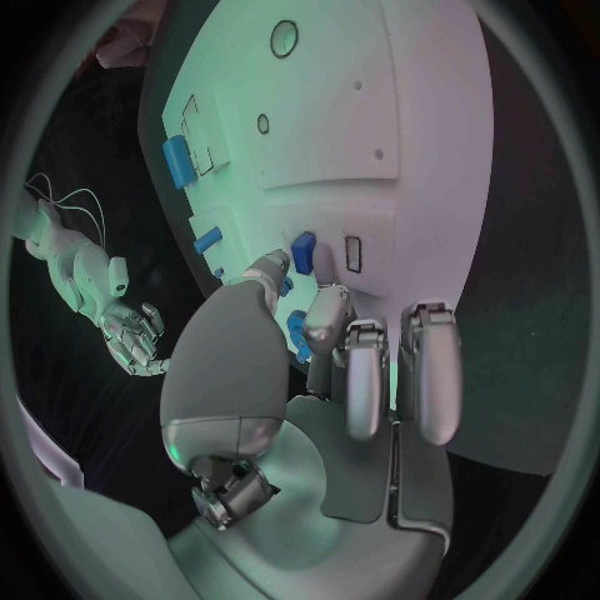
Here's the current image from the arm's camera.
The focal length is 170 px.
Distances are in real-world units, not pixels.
distance from point [284, 208] to point [288, 234] is roughly 2 cm
distance from point [231, 140] to point [355, 226] is roughly 14 cm
Point [284, 208] appears at a camera distance of 13 cm.
